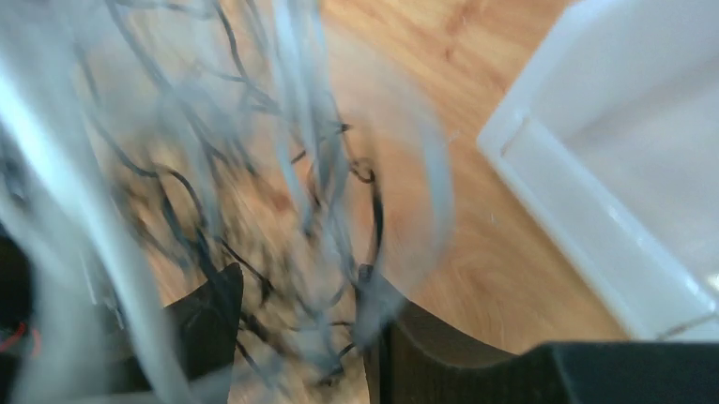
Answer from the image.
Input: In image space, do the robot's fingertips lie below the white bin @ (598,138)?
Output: Yes.
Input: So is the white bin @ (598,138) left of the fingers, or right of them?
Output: Right.
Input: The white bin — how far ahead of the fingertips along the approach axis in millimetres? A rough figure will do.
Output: 77 millimetres.
